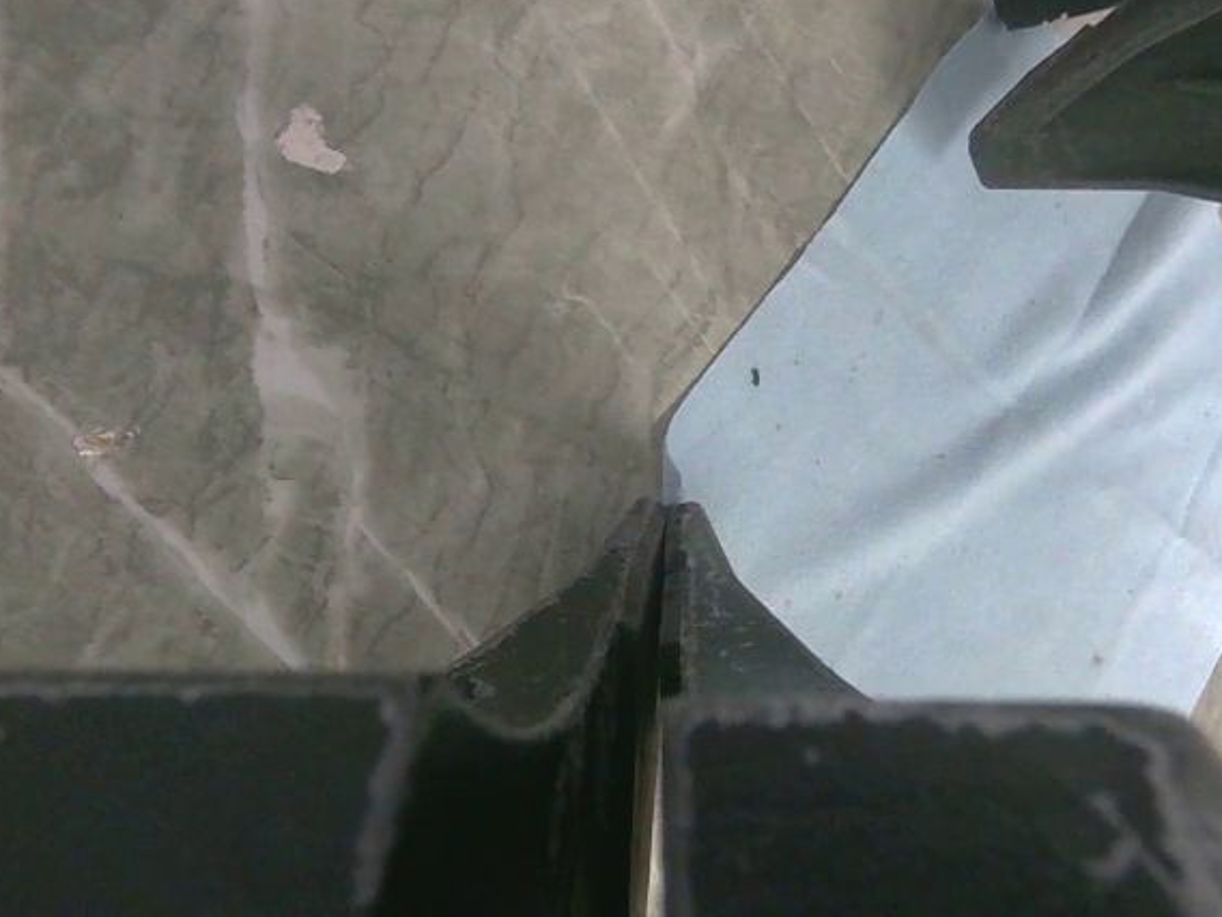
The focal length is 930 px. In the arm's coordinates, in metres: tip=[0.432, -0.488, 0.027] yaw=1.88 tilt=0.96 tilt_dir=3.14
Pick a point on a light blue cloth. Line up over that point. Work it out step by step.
Light blue cloth: at (995, 481)
Going straight down, the gripper lands at: (656, 512)
Error right in the picture ≈ 0.070 m
Error up in the picture ≈ 0.004 m
Picture right, in the arm's axes = (cos(yaw), sin(yaw)) = (cos(1.88), sin(1.88)) = (-0.304, 0.953)
Picture up, in the arm's axes = (-sin(yaw), cos(yaw)) = (-0.953, -0.304)
Move = error right × picture right + error up × picture up = 0.070 × (-0.304, 0.953) + 0.004 × (-0.953, -0.304) = (-0.025, 0.065) m
New position = tip + move = (0.432, -0.488) + (-0.025, 0.065) = (0.407, -0.423) m
Distance to move = √((-0.025)² + 0.065²) = 0.070 m
Lined up already (within 0.02 m)? 0.070 ≥ 0.02, so no
